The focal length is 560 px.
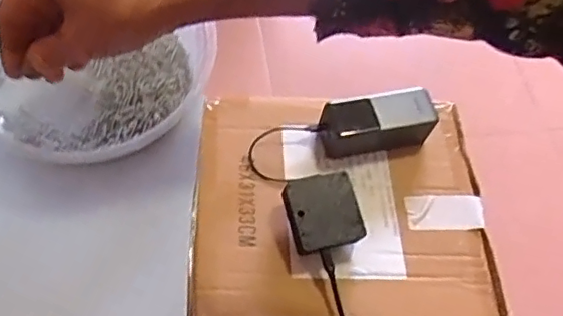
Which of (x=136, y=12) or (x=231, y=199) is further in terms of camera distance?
(x=231, y=199)

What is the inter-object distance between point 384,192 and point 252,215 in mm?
158

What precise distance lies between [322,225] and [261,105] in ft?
0.627

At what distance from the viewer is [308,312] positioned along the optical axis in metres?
0.599

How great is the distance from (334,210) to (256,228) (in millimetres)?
92

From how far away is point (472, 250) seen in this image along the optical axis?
656mm

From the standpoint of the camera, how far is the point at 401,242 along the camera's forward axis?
0.650m

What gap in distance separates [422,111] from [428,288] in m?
0.207

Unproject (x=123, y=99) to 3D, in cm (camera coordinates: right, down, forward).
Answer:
(-11.6, -4.3, 40.5)

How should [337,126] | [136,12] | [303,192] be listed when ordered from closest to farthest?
1. [136,12]
2. [303,192]
3. [337,126]

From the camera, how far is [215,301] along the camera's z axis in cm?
58.9

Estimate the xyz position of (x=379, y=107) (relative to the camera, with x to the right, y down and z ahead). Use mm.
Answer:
(115, -60, 684)

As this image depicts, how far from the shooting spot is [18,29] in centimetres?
32.4

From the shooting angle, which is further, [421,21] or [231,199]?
[231,199]

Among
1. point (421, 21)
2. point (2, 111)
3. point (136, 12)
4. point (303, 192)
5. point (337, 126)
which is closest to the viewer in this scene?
point (136, 12)

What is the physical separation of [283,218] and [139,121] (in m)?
0.289

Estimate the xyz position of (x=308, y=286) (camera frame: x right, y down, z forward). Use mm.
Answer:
(29, 141, 614)

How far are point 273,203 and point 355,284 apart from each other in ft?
0.421

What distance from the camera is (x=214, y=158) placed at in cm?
67.7

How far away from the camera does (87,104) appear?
1.331ft

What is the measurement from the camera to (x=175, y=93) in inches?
16.20

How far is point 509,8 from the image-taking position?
1.034ft
